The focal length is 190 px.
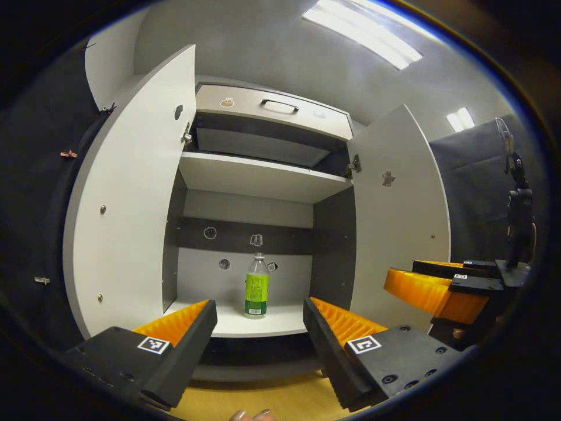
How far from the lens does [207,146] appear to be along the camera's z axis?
0.63 metres

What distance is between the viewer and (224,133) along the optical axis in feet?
1.81

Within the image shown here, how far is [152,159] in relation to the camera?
0.738 ft

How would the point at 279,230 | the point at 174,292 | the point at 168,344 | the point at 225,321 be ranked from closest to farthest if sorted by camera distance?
the point at 168,344 → the point at 225,321 → the point at 174,292 → the point at 279,230

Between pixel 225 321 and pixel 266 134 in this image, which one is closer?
pixel 225 321

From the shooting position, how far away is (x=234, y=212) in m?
0.65

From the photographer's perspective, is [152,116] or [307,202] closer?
[152,116]

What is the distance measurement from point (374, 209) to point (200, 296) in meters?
0.62

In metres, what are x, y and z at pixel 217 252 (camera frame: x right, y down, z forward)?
(-0.214, 0.162, 0.596)

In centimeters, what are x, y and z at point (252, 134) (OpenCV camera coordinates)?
(-8.5, -28.2, 56.3)

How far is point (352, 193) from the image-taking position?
532 mm

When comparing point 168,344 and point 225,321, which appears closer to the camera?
point 168,344

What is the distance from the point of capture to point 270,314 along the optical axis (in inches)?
19.59

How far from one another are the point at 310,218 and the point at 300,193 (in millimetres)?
148

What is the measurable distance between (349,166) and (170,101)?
0.49 m

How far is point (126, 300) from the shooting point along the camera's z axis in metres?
0.14

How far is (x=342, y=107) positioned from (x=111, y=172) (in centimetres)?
211.3

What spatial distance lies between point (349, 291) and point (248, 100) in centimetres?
70.5

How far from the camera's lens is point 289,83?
1401mm

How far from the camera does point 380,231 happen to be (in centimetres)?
40.1

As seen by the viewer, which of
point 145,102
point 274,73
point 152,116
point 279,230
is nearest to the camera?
point 145,102

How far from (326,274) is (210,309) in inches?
20.86

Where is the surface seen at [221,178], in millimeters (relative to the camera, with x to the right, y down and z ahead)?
(-172, -109, 521)
